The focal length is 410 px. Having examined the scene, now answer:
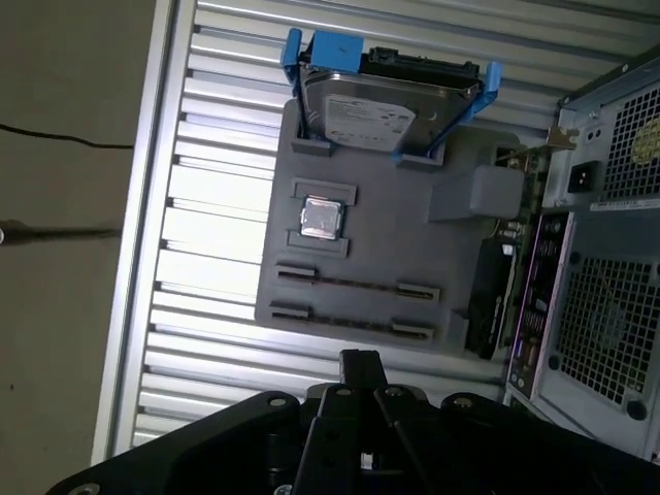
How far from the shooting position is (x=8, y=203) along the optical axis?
1.15 meters

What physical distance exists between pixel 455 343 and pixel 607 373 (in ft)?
0.43

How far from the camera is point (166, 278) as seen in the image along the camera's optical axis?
1.233 feet

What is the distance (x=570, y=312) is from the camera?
301 mm

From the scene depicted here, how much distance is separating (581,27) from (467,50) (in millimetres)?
106

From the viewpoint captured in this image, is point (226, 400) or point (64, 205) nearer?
point (226, 400)

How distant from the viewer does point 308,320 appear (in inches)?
14.20

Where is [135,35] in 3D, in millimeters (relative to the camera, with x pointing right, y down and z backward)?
(-546, -606, -1127)

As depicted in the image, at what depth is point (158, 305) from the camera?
14.92 inches

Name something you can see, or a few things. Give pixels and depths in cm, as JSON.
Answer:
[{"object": "flat grey plastic holder", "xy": [403, 242], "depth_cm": 36.9}, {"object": "ram", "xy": [355, 283], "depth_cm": 36.7}, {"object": "slatted metal table", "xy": [205, 205], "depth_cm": 37.4}]

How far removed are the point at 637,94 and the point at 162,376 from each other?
45.3 centimetres

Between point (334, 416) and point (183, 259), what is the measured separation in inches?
12.23

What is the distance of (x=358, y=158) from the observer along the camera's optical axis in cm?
36.4

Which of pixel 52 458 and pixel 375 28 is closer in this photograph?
pixel 375 28

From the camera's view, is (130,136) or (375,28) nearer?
(375,28)

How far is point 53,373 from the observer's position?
1183 millimetres

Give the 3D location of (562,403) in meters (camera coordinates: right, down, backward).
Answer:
(0.167, 0.109, -0.291)

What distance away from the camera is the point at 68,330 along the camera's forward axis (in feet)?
3.85
